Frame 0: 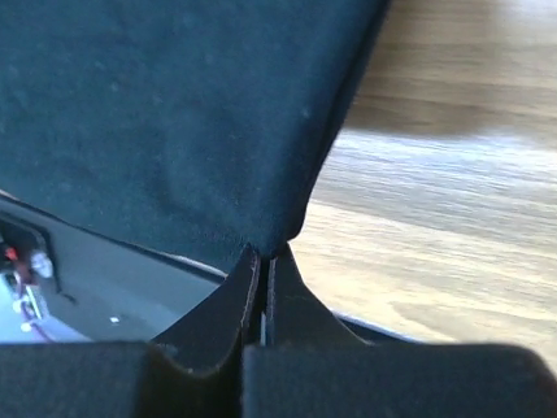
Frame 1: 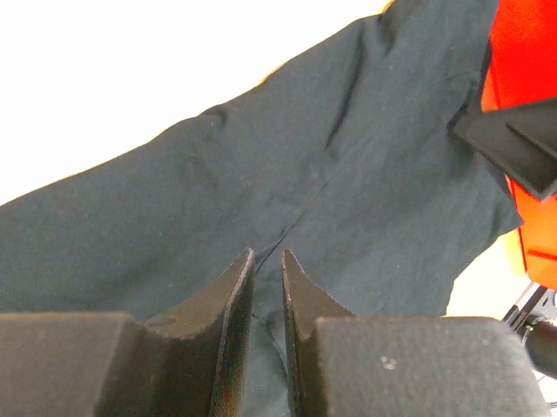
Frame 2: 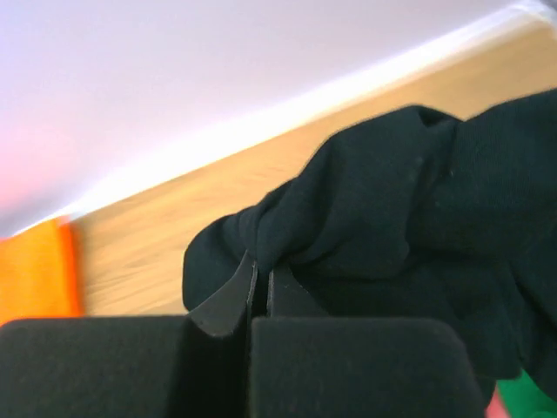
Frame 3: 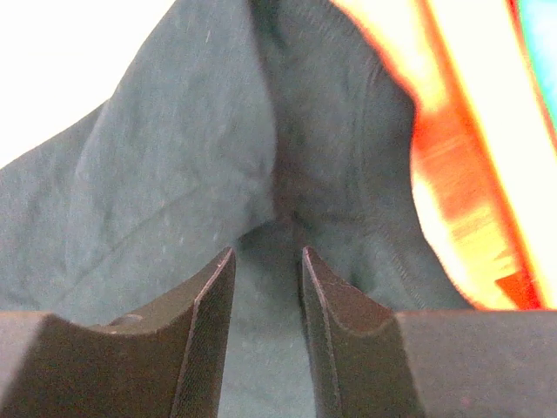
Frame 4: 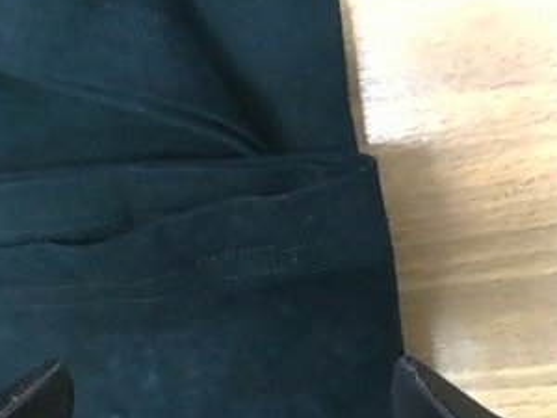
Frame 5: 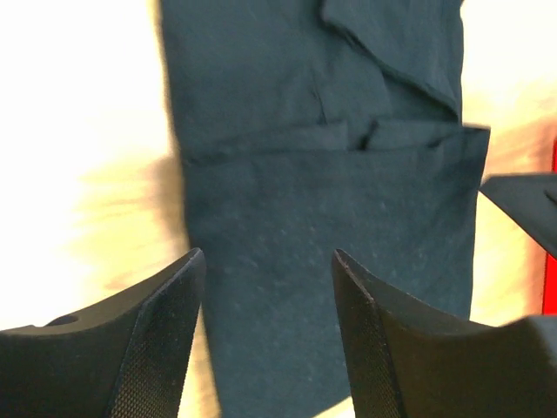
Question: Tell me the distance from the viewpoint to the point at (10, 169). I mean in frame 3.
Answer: It's roughly 18.0 centimeters from the lens.

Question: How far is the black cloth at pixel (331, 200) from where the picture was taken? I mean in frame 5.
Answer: That's 24.4 centimeters.

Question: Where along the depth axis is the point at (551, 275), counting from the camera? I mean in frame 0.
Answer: Its depth is about 19.8 centimeters.

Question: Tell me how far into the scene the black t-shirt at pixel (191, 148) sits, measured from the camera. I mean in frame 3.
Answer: 16.4 centimeters or so.

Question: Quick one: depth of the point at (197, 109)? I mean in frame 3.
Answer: Roughly 15.9 centimeters.

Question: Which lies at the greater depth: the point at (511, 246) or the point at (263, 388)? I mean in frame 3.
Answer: The point at (263, 388) is more distant.

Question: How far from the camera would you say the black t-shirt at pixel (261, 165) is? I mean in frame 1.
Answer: Maybe 19.4 centimeters.

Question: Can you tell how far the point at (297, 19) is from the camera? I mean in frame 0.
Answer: Looks like 19.6 centimeters.

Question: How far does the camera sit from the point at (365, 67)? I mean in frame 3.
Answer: Depth: 15.0 centimeters.

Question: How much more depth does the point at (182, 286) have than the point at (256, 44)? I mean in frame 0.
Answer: Looks like 15.6 centimeters.

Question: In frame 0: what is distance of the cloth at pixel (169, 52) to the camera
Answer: About 23.8 centimeters from the camera.

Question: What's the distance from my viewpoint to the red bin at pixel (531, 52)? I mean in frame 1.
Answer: It's about 27.5 centimeters away.

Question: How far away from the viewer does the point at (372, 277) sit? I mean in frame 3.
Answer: About 17.8 centimeters.

